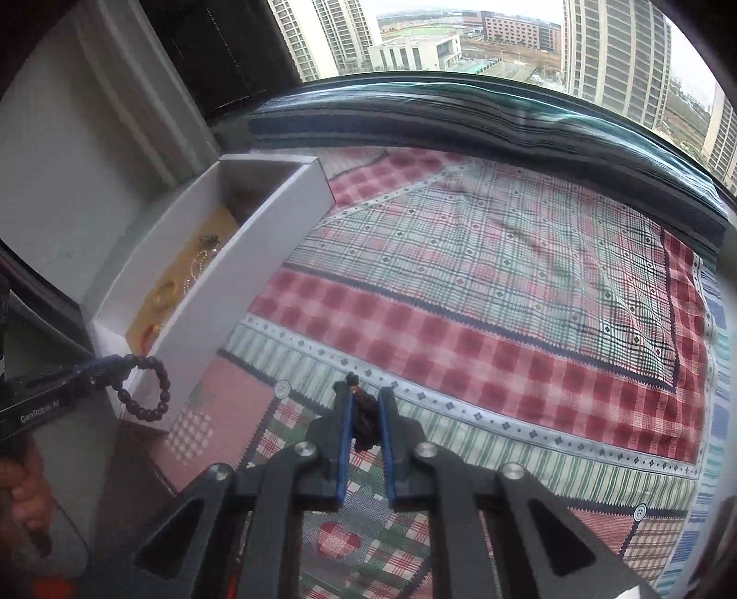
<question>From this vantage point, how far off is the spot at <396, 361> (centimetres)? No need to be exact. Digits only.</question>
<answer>31</answer>
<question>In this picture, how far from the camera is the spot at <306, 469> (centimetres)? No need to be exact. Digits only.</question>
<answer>7</answer>
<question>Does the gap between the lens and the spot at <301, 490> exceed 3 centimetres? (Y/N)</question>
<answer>Y</answer>
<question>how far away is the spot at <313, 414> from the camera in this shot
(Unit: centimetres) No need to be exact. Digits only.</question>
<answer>31</answer>
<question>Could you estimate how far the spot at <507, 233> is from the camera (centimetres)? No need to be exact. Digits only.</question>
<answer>36</answer>
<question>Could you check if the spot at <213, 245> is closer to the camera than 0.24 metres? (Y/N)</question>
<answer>N</answer>
